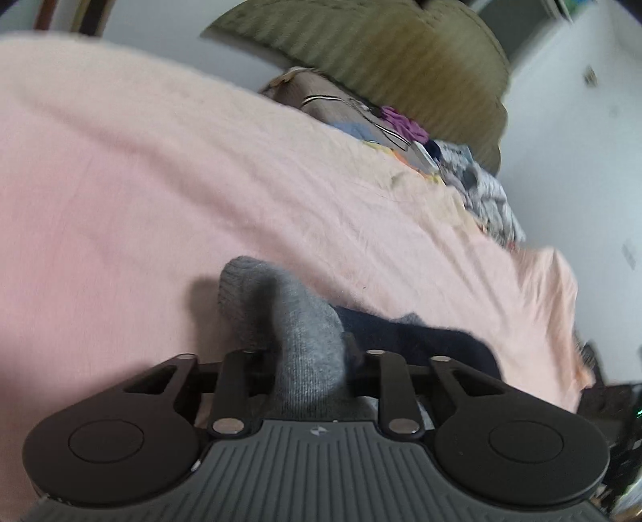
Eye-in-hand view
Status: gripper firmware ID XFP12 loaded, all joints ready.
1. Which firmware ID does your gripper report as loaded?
XFP12
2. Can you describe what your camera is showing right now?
A dark gripper is at a piece of grey and navy fabric on a bed with a pale pink cover, with a pile of clothes and an olive headboard behind.
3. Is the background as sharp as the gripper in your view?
No, the background looks softer and blurrier than the gripper.
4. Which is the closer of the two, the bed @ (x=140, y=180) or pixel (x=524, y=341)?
bed @ (x=140, y=180)
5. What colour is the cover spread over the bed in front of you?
Pale pink or peach
